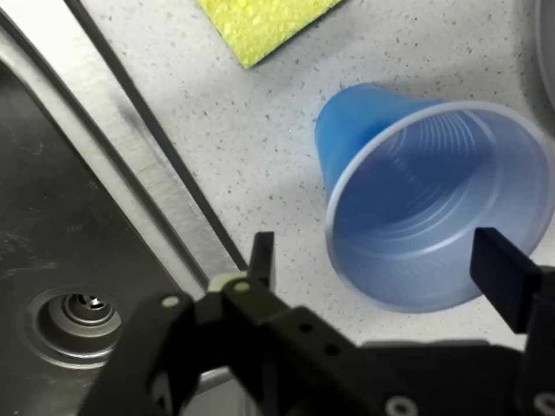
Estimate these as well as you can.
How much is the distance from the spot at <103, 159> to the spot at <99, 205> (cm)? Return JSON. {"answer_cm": 7.9}
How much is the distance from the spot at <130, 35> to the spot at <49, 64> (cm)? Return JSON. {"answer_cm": 4.6}
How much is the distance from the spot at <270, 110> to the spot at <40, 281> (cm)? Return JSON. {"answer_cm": 25.8}
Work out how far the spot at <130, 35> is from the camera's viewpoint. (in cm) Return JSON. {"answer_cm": 22.8}
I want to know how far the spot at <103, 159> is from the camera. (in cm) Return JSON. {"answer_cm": 25.8}
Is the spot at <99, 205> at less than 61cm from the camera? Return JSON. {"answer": true}
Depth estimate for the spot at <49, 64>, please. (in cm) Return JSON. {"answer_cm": 22.9}
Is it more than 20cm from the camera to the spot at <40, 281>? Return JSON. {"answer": true}
